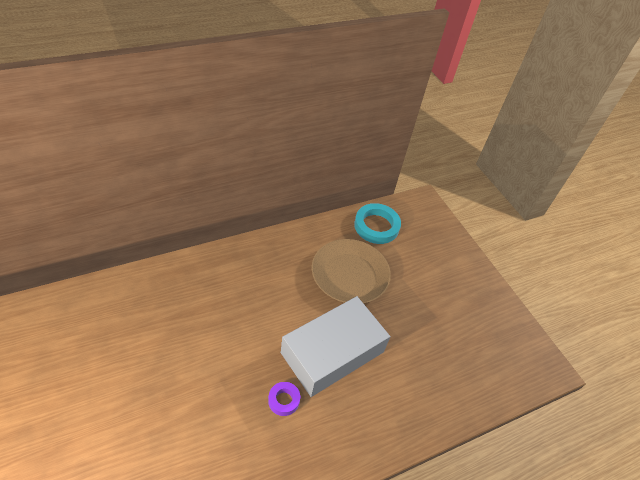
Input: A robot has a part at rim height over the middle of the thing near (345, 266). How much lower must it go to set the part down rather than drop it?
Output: 2.1 cm
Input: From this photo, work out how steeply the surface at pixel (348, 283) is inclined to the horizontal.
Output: 0 deg
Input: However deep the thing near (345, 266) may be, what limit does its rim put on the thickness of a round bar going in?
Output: 17.5 cm
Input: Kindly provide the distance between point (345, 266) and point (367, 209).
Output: 17.7 cm
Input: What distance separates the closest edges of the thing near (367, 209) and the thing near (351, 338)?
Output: 21.0 cm
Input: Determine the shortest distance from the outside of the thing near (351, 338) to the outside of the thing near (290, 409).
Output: 1.7 cm
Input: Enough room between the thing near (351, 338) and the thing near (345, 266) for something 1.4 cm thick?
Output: Nope
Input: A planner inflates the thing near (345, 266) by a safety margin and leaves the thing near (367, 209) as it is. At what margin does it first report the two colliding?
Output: 2.7 cm
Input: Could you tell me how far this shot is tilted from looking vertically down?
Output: 40 deg
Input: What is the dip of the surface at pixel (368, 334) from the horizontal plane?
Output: 0 deg
